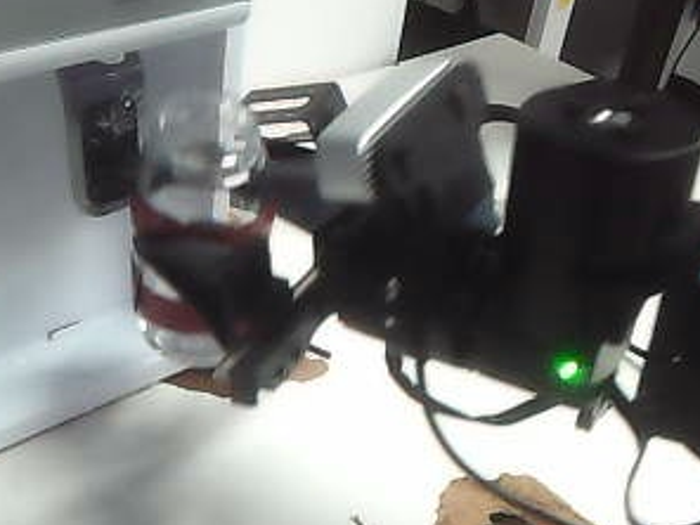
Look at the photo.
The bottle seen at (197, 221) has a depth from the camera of 44.2 cm.
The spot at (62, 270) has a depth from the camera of 56.7 cm.
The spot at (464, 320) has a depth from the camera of 38.2 cm.
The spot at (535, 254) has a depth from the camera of 35.6 cm.
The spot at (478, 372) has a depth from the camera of 38.9 cm.
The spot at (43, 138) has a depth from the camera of 50.2 cm.
